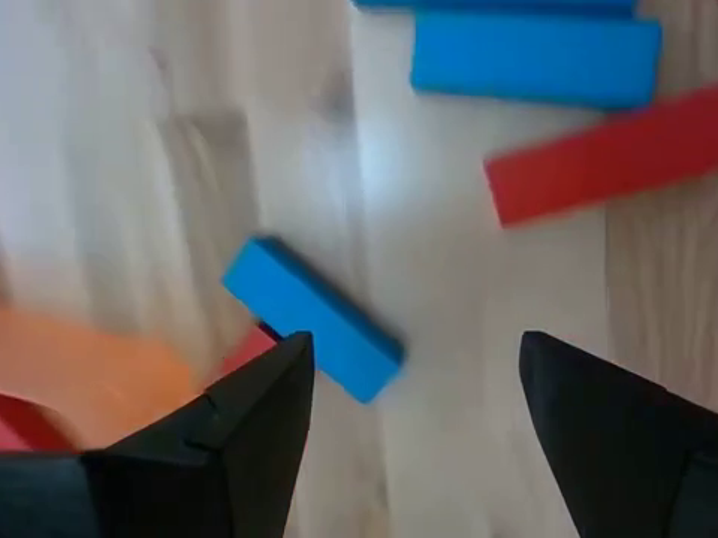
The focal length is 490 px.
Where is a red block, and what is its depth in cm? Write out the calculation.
Position in the image: (672, 142)
Endpoints: (604, 124), (627, 193)
Size in pixels = √((627 - 604)² + (193 - 124)²) = 73 px
Physical size ≈ 2.3 cm
Distance from the camera = focal length × physical size / size in pixels = 490 × 2.3 / 73 = 15.4 cm
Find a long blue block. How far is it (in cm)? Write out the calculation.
Position in the image: (269, 278)
Endpoints: (239, 254), (388, 381)
Size in pixels = √((388 - 239)² + (381 - 254)²) = 196 px
Physical size ≈ 7.4 cm
Distance from the camera = focal length × physical size / size in pixels = 490 × 7.4 / 196 = 18.5 cm
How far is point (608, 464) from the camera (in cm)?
7.2
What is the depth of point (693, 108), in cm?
14.6
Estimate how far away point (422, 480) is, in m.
0.206
